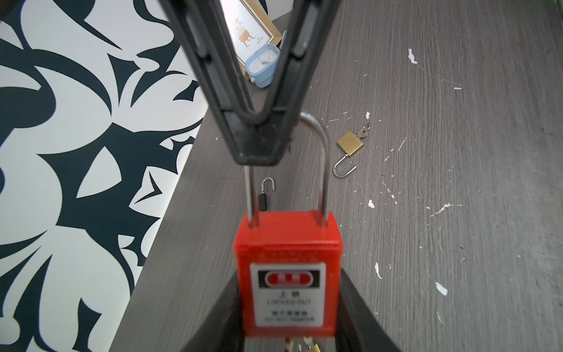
### Is the target, the steel shackle, left or right of where the fingers are? Reply in plain English.
Right for the steel shackle.

### In the image from the wrist camera, what shift lines the gripper up on the red safety padlock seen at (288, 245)? Reply in plain English.
That's 0.0 centimeters to the right and 3.4 centimeters up.

### Vertical offset of the steel shackle w.r.t. gripper axis, end-effector frame. Reply in plain English.
Move 3.7 centimeters up.

